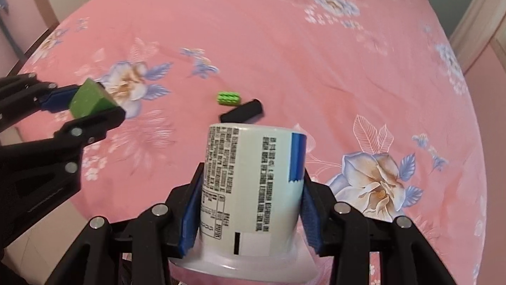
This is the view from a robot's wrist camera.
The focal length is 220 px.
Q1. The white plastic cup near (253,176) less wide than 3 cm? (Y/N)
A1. N

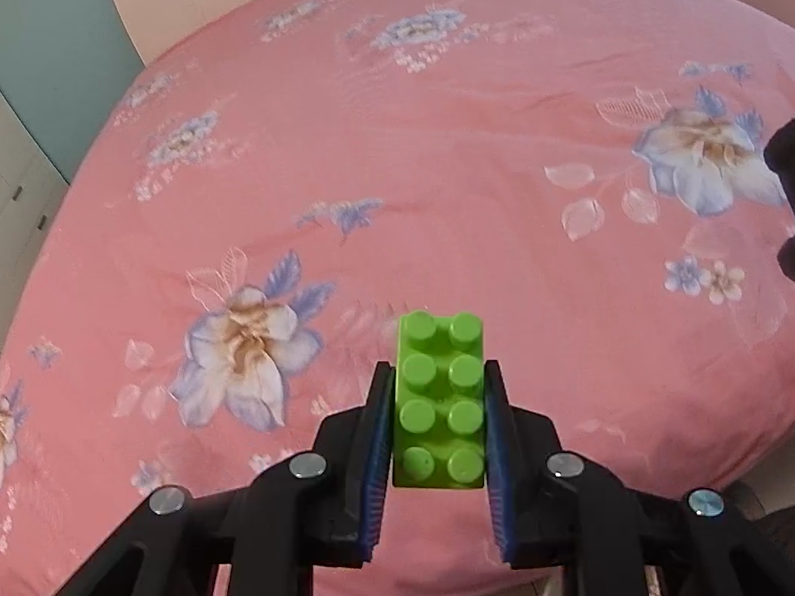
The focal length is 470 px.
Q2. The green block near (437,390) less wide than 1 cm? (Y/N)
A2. N

